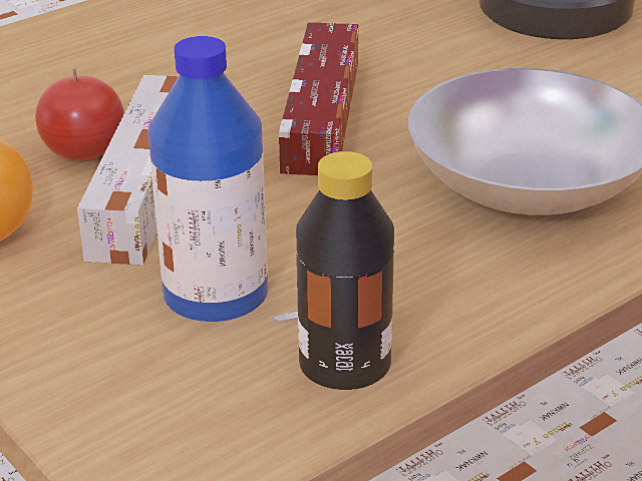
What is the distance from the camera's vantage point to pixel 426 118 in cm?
100.5

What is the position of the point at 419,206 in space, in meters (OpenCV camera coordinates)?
(0.070, -0.024, 0.970)

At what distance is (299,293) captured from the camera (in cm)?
78.8

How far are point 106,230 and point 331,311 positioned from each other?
20.0 centimetres

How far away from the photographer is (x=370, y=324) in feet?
2.564

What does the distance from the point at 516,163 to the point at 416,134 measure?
0.279 ft

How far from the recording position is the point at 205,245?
0.828 metres

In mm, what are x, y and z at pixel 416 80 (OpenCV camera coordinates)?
(80, -133, 1133)

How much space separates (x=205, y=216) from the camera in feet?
2.678

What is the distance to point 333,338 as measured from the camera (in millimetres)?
783

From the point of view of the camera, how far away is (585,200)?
35.93 inches

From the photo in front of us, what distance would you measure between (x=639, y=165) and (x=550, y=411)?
1053 millimetres

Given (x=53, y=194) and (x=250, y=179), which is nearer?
(x=250, y=179)

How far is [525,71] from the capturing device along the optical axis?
104.1 cm

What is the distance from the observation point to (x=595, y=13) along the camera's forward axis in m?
1.181

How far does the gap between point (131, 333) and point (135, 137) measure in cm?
17.6

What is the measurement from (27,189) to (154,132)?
15.0cm

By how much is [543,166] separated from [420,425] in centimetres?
29.1

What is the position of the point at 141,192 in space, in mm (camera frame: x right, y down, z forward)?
(-119, -32, 906)
